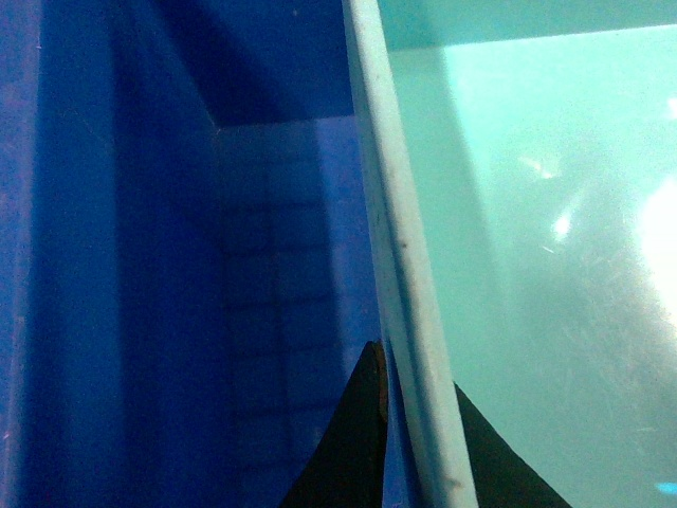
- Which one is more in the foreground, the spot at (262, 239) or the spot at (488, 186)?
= spot at (488, 186)
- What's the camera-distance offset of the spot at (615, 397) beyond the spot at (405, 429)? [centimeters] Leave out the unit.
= 6.3
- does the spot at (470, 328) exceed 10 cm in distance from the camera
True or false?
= True
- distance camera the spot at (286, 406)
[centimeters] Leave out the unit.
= 22.8
